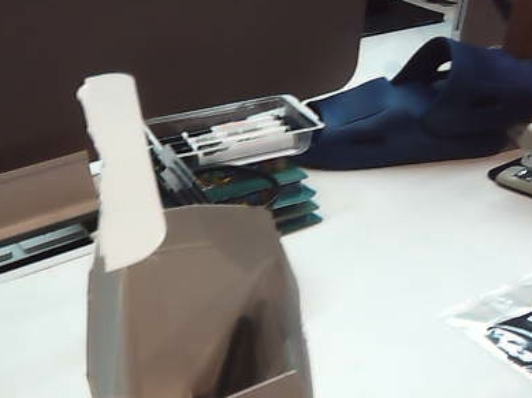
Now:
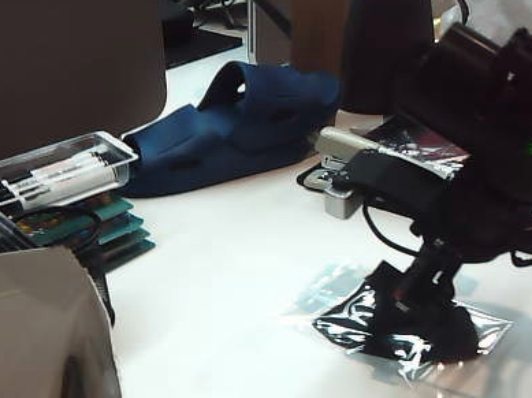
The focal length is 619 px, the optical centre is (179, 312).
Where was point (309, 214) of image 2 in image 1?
[499, 213]
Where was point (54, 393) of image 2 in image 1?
[219, 349]
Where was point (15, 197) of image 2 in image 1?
[193, 151]
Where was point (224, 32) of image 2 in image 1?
[425, 5]
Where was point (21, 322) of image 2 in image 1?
[205, 274]
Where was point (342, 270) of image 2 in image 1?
[529, 280]
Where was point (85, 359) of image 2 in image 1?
[262, 322]
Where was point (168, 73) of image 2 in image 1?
[363, 41]
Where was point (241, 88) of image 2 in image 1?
[444, 66]
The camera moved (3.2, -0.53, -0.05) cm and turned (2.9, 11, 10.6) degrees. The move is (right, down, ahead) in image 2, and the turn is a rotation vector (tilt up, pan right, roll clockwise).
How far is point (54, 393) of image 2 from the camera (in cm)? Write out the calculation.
Same point in image 1: (219, 349)
Lens distortion: small
Without the rotation = (219, 349) rotated by (-2.9, -11, -10.6) degrees = (109, 384)
Shift in x = 109 − 54 = 55 px
Pixels from centre = 109 − 179 = -70 px
Depth = (focal length × move right − pixels from centre × move ahead) ÷ shift = (619 × 3.2 − (-70) × (-0.05)) ÷ 55 = (1980.8 − 3.5) ÷ 55 = 1977.3 ÷ 55 = 36.0 cm
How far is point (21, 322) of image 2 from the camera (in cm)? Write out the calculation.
Same point in image 1: (205, 274)
Lens distortion: small
Without the rotation = (205, 274) rotated by (-2.9, -11, -10.6) degrees = (82, 312)
Shift in x = 82 − 21 = 61 px
Pixels from centre = 82 − 179 = -97 px
Depth = (focal length × move right − pixels from centre × move ahead) ÷ shift = (619 × 3.2 − (-97) × (-0.05)) ÷ 61 = (1980.8 − 4.85) ÷ 61 = 1975.95 ÷ 61 = 32.4 cm
